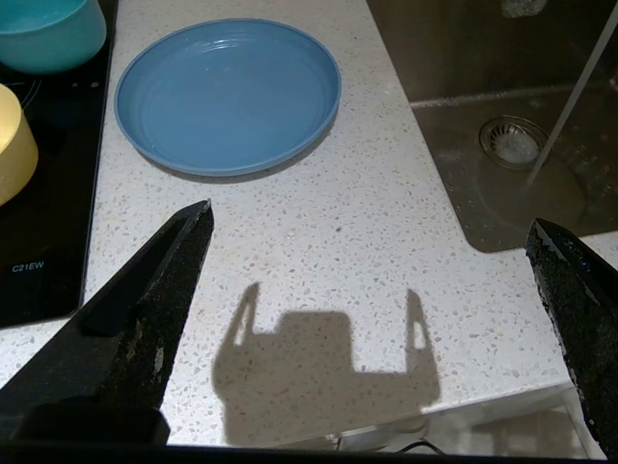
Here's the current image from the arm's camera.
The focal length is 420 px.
- viewer distance to the plate at (226, 93): 16.1 inches.
- the point at (92, 343) distance to camera: 3.0 inches.
- the point at (467, 202) z distance from camera: 24.9 inches.
- depth of the point at (176, 145): 14.6 inches.
- Euclidean the point at (75, 393)–the point at (467, 202): 25.0 inches.
